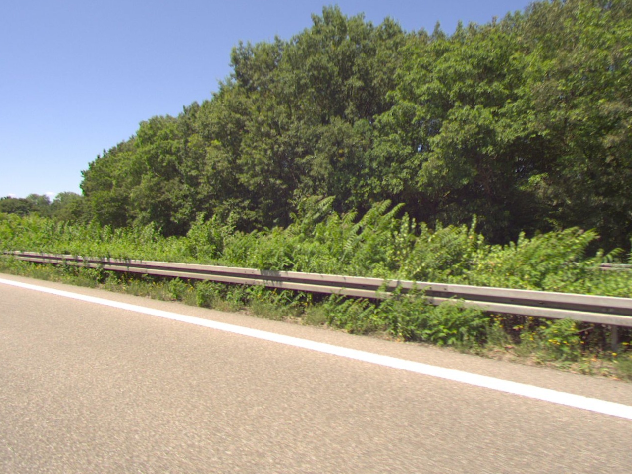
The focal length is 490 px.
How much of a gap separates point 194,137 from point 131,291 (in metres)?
43.2

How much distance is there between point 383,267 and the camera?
777 cm

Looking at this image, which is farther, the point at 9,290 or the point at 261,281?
the point at 9,290

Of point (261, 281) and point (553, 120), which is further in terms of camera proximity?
point (553, 120)

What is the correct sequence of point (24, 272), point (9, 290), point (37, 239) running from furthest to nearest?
point (37, 239), point (24, 272), point (9, 290)

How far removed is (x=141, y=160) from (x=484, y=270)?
60659mm

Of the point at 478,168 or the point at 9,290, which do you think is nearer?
the point at 9,290

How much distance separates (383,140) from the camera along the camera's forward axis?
3240cm

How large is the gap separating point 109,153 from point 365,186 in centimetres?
5952

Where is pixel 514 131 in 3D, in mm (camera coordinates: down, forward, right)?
(-5791, 27426, 11142)

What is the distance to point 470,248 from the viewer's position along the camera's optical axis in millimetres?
7121

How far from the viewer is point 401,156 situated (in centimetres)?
3243

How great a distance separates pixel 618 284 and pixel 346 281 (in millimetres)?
3650

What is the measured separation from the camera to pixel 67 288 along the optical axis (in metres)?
12.8

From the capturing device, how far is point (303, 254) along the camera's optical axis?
349 inches

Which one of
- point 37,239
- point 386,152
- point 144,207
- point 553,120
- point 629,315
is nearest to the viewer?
point 629,315

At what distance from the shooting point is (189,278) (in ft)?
35.0

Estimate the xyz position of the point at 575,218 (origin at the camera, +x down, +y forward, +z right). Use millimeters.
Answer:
(-1064, 28487, 15095)

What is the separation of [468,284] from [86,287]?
10069 mm

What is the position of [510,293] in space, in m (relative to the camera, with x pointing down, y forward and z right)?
(0.67, 5.99, 2.36)

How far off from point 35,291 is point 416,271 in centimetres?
954

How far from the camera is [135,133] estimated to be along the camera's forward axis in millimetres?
61456

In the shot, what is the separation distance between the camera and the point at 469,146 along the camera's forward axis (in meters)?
27.8
